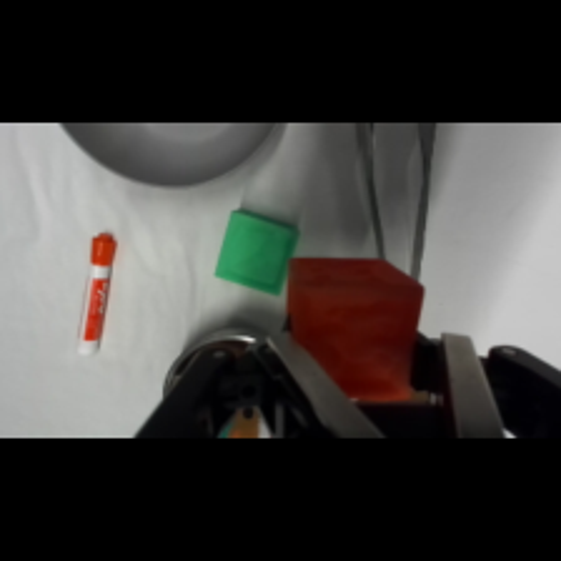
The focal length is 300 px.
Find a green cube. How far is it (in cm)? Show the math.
Position in the image: (256, 254)
Edges: (246, 284), (267, 219)
Apparent size = sqrt((267 - 246)^2 + (284 - 219)^2) = 68 px
True size ≈ 5.5 cm
Distance = focal length * true size / apparent size = 300 * 5.5 / 68 = 24.3 cm
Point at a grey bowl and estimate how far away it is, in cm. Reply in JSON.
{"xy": [166, 154], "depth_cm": 26.2}
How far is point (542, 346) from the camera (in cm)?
31.2
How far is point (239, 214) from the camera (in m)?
0.235
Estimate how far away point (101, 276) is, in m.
0.291
